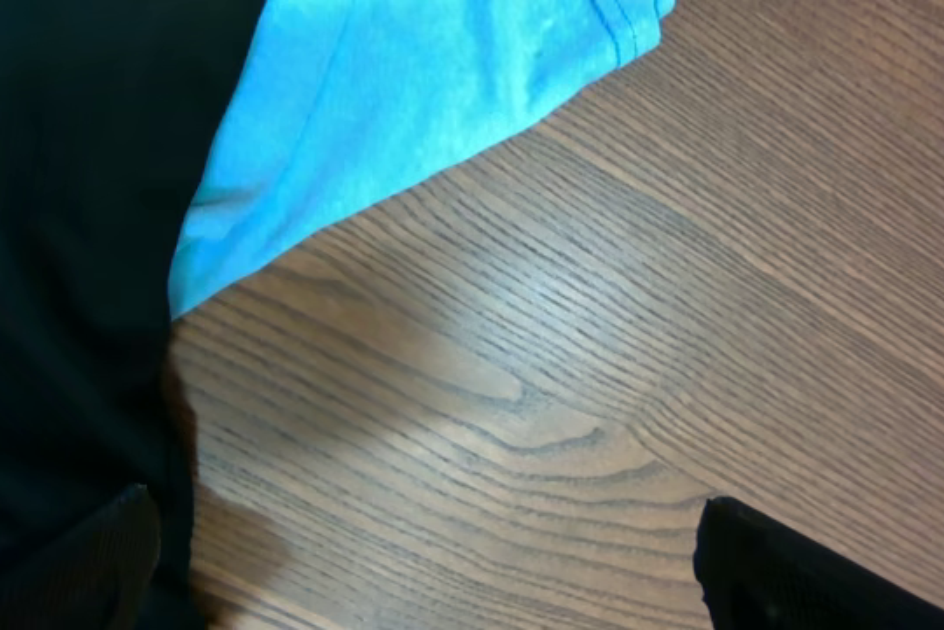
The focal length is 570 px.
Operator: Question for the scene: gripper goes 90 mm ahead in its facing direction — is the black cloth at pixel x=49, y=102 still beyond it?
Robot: yes
